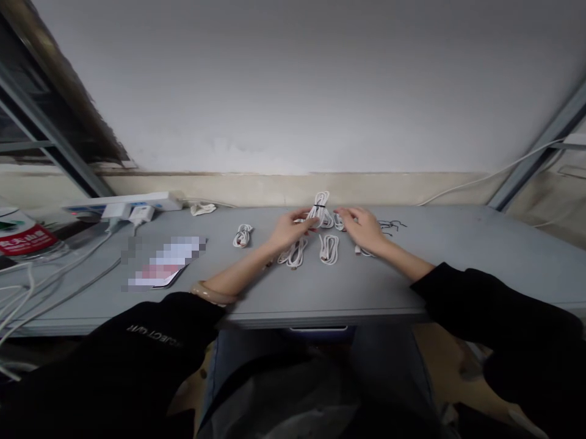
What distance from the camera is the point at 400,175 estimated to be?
0.52m

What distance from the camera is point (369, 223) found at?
308mm

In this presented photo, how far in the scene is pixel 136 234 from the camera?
47.4 cm

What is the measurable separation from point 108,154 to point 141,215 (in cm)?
21.5

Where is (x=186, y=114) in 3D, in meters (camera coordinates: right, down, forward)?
(-0.241, -0.319, 0.470)

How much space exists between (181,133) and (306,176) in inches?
12.72

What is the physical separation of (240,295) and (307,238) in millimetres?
187

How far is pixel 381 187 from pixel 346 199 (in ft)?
0.36

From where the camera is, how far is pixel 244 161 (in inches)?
20.08

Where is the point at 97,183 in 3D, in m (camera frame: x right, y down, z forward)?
(-0.498, -0.123, 0.550)

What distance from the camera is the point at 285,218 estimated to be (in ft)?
1.13

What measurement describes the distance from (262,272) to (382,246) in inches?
8.11

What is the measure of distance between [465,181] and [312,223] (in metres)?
0.50

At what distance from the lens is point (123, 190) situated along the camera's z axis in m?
0.57

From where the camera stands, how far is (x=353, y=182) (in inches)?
21.18

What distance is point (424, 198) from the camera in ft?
1.84

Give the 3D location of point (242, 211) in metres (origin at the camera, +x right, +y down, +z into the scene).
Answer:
(-0.141, -0.030, 0.573)

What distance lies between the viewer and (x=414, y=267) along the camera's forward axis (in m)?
0.26
